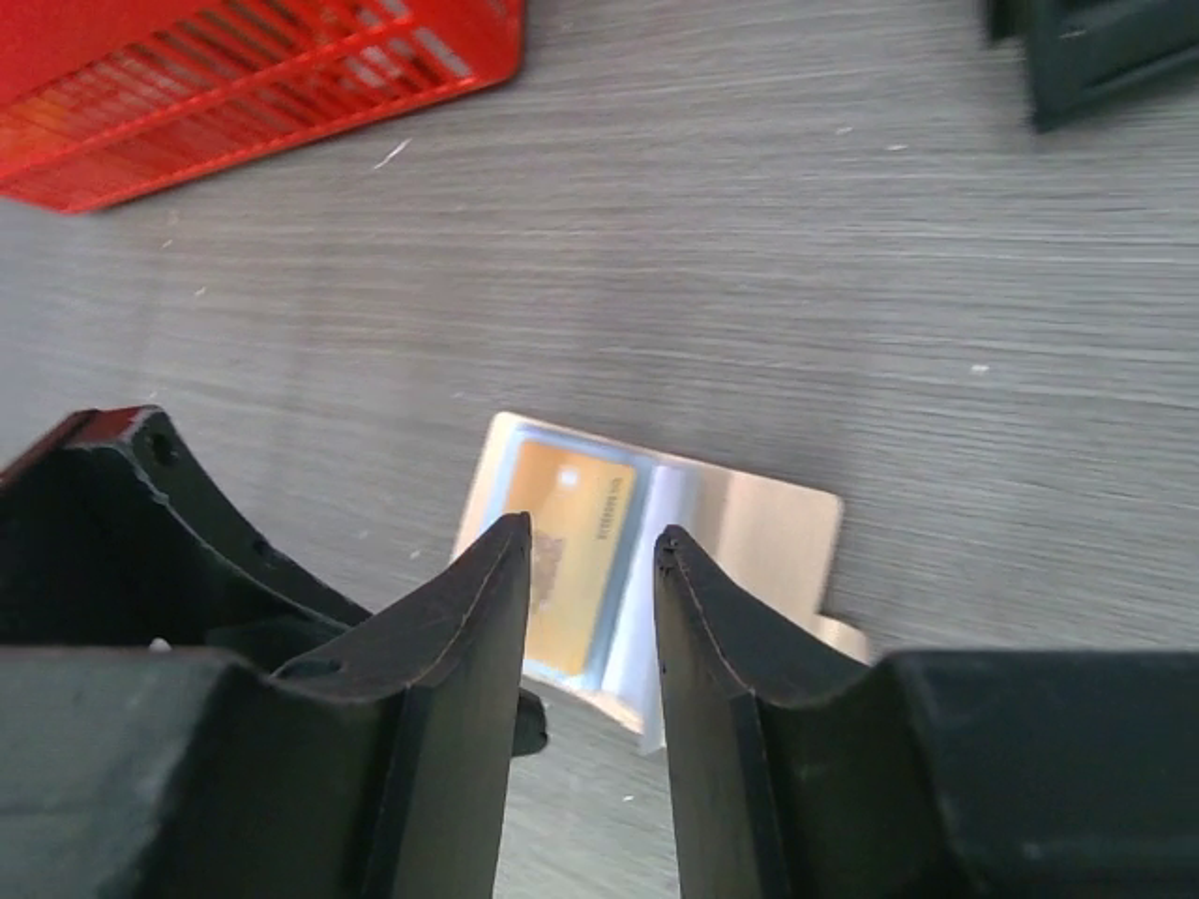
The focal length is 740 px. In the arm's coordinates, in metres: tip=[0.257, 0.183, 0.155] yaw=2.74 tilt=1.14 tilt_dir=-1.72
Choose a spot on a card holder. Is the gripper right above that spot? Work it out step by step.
Card holder: pixel (1093, 47)
Going straight down, the gripper lands at: (768, 565)
Error right in the picture ≈ 0.112 m
Error up in the picture ≈ 0.144 m
Picture right, in the arm's axes = (cos(yaw), sin(yaw)) = (cos(2.74), sin(2.74)) = (-0.920, 0.391)
Picture up, in the arm's axes = (-sin(yaw), cos(yaw)) = (-0.391, -0.920)
Move = error right × picture right + error up × picture up = 0.112 × (-0.920, 0.391) + 0.144 × (-0.391, -0.920) = (-0.159, -0.089) m
Target = tip + move = (0.257, 0.183) + (-0.159, -0.089) = (0.098, 0.094) m
Length of the move = √((-0.159)² + (-0.089)²) = 0.182 m
Lined up (within 0.02 m)? 0.182 ≥ 0.02, so no
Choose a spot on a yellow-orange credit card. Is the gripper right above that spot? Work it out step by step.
Yellow-orange credit card: pixel (576, 495)
Going straight down, the gripper lands at: (768, 565)
Error right in the picture ≈ -0.075 m
Error up in the picture ≈ 0.029 m
Picture right, in the arm's axes = (cos(yaw), sin(yaw)) = (cos(2.74), sin(2.74)) = (-0.920, 0.391)
Picture up, in the arm's axes = (-sin(yaw), cos(yaw)) = (-0.391, -0.920)
Move = error right × picture right + error up × picture up = -0.075 × (-0.920, 0.391) + 0.029 × (-0.391, -0.920) = (0.058, -0.056) m
Target = tip + move = (0.257, 0.183) + (0.058, -0.056) = (0.315, 0.127) m
Length of the move = √(0.058² + (-0.056)²) = 0.081 m
Lined up (within 0.02 m)? 0.081 ≥ 0.02, so no
